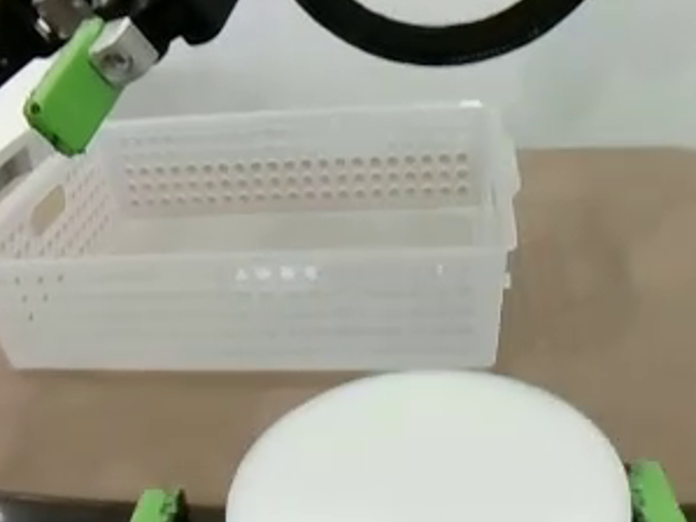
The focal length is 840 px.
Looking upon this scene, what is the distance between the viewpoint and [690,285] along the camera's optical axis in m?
0.462

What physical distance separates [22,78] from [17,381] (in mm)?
690

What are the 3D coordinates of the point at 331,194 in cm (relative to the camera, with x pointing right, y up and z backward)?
(-1.1, 4.5, -57.6)

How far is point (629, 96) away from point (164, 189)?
93.1 cm

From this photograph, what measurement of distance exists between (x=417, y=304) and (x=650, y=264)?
0.181 m

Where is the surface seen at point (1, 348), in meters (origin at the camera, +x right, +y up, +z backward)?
(-0.202, -0.051, -0.461)

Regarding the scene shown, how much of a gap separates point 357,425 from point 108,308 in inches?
11.75

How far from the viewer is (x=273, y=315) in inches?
15.56

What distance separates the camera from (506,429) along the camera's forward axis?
0.123m

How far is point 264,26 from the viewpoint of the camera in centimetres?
126.5

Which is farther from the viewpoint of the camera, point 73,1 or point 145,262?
point 145,262

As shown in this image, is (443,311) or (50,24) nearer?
(50,24)

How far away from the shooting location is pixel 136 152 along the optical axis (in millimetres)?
571

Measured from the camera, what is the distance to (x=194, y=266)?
381mm

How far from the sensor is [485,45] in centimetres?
34.4

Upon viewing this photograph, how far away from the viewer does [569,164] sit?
0.628 metres

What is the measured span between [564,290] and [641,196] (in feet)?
0.470

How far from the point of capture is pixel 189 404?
0.403m

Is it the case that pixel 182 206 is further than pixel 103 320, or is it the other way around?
pixel 182 206

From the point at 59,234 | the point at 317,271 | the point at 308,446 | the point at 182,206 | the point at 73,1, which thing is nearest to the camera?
the point at 308,446

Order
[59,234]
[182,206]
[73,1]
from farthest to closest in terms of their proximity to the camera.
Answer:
[182,206]
[59,234]
[73,1]

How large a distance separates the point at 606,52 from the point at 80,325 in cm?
106.2

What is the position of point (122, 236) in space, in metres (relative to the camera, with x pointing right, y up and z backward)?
(-0.159, 0.017, -0.578)
